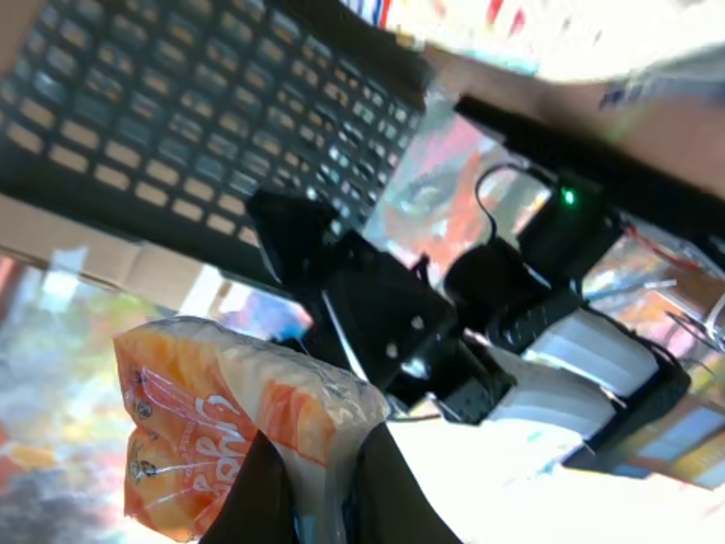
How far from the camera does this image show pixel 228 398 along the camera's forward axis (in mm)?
88

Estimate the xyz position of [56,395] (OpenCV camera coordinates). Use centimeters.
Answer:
(-63.6, 25.7, 95.5)

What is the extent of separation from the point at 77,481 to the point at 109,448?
0.367 feet

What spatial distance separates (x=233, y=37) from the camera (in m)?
0.398

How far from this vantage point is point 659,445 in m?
1.660

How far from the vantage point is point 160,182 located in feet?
1.396

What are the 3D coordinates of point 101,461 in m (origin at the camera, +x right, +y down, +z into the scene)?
(-0.605, 0.442, 1.077)

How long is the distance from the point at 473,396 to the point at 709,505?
2.437 m

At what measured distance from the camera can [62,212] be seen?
0.383 metres

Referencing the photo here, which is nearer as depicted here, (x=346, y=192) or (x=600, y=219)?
(x=600, y=219)

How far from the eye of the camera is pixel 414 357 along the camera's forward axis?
278 millimetres

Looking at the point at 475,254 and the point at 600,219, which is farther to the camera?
the point at 475,254

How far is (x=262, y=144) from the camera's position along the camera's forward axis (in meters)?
0.453

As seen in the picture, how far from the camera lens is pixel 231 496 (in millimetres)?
64

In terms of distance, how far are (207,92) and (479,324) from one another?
30.0 centimetres

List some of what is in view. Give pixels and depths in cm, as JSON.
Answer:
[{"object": "packet", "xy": [227, 420], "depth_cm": 9.1}]

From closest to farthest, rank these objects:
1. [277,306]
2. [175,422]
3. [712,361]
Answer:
[175,422]
[277,306]
[712,361]

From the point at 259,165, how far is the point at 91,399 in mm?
813
